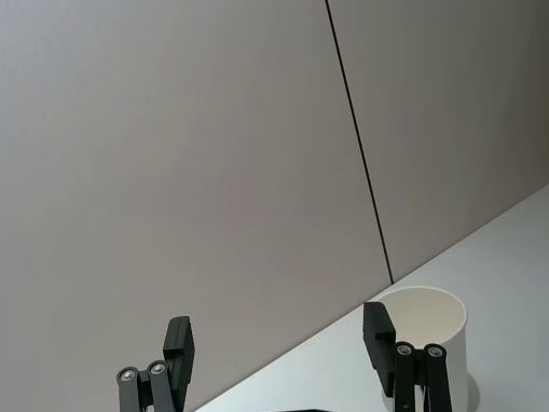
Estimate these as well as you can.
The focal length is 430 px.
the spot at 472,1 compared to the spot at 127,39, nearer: The spot at 127,39
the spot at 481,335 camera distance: 49.2 centimeters
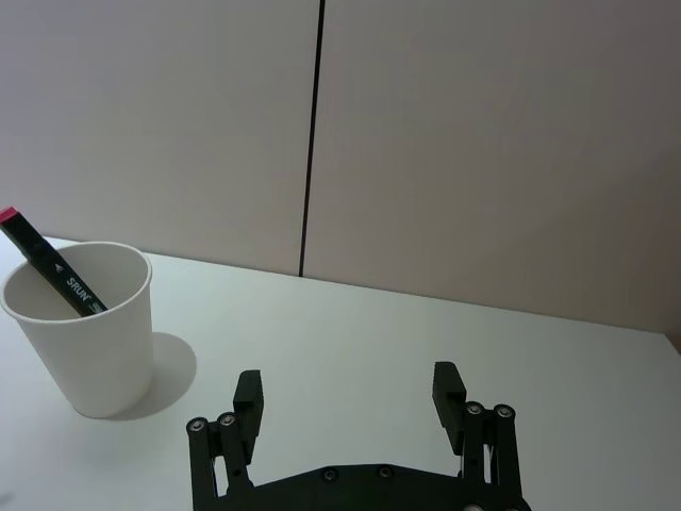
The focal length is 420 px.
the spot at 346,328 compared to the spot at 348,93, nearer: The spot at 348,93
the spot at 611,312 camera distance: 46.3 centimeters
